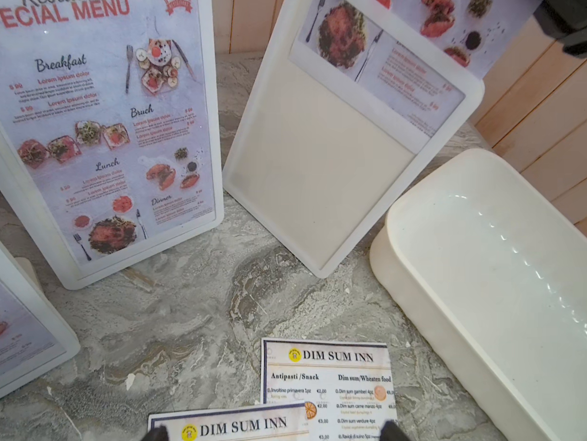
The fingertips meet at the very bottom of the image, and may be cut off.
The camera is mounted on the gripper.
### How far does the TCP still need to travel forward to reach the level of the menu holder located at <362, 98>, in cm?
22 centimetres.

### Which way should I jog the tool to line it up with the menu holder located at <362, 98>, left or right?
Right.

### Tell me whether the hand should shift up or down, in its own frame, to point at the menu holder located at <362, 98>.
Up.

